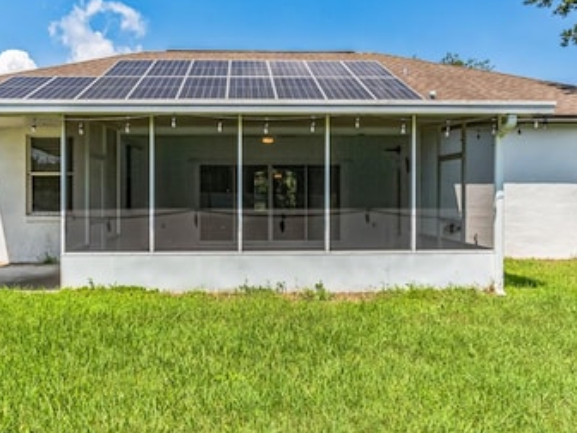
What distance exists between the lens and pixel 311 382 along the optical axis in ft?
13.7

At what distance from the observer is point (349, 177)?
8084mm

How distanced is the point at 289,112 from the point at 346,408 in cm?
477

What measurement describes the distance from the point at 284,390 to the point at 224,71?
6955mm

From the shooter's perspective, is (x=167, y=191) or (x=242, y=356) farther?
(x=167, y=191)

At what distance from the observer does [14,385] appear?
393cm

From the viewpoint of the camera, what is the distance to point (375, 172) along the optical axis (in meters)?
8.20

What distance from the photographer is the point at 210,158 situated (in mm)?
8084

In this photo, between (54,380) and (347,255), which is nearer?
(54,380)

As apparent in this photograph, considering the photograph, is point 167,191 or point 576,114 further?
point 576,114

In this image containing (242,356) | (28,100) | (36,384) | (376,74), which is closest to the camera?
(36,384)

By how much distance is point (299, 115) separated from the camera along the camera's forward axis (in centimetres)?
767

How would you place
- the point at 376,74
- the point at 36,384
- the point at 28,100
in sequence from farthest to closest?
1. the point at 376,74
2. the point at 28,100
3. the point at 36,384

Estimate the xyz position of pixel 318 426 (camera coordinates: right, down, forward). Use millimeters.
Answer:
(190, 1401, 3438)

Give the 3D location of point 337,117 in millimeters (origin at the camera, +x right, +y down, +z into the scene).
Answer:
(747, -1556, 7861)

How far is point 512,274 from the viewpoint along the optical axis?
373 inches

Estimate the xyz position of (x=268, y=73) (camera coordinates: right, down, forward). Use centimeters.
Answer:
(-39, -272, 935)

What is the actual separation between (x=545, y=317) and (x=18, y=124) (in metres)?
9.67

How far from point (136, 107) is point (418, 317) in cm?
484

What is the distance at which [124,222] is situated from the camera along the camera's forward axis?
7.78 metres

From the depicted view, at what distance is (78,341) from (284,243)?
375 centimetres

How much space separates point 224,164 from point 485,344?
4627mm

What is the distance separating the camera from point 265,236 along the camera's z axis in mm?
8036
